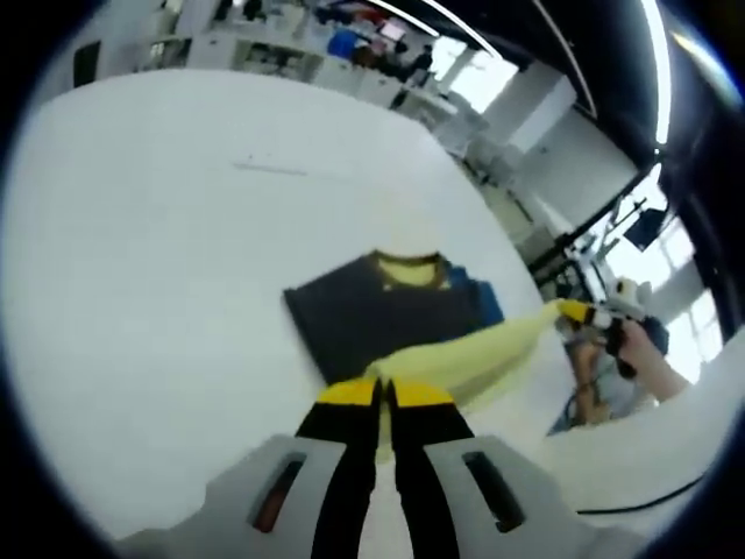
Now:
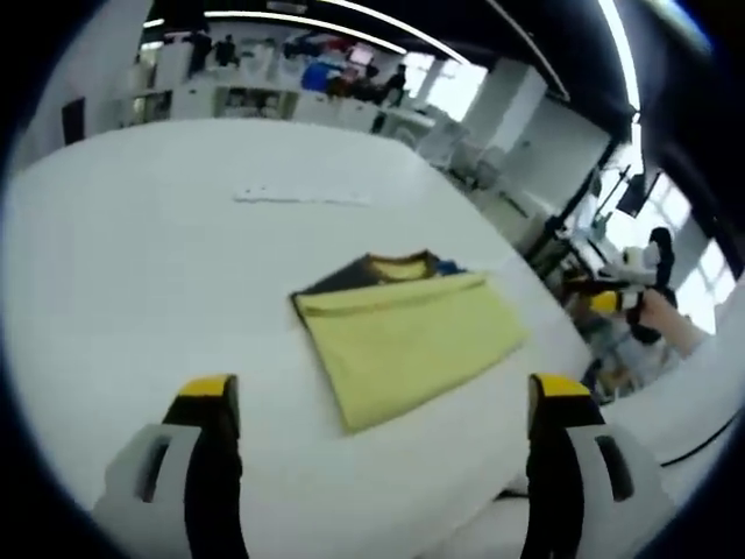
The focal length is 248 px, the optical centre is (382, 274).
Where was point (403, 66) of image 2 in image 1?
[429, 47]
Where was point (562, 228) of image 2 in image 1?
[572, 248]
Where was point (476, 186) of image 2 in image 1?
[487, 181]
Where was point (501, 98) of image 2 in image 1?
[527, 99]
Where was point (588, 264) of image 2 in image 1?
[592, 293]
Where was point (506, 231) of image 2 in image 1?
[508, 231]
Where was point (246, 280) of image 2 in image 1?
[235, 266]
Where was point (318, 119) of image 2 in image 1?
[338, 87]
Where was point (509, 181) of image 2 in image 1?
[521, 183]
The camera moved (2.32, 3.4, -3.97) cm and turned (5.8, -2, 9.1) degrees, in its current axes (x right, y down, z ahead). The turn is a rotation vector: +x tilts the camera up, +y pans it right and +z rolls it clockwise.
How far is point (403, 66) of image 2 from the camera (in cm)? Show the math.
Same point in image 1: (429, 47)
Lens distortion: too large to triangulate
Depth ≈ 330.4 cm
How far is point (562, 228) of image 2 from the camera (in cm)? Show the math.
Same point in image 1: (572, 248)
Lens distortion: too large to triangulate
Depth ≈ 70.4 cm
